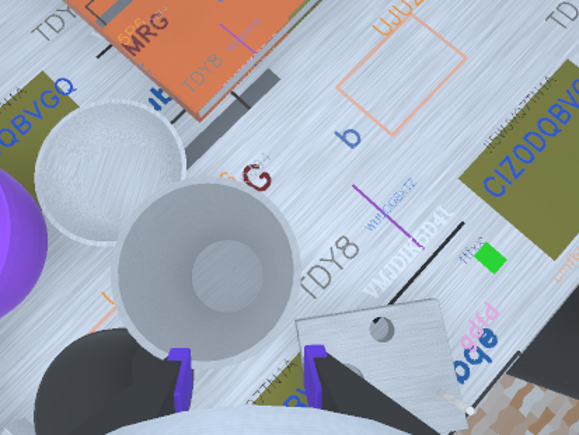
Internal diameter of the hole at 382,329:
15 mm
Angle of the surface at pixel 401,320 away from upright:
89 degrees
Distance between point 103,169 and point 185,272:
96 mm
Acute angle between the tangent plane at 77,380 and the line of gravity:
7 degrees
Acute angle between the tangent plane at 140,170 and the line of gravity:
90 degrees
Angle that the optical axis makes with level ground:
80 degrees
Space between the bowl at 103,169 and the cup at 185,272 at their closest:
19 mm
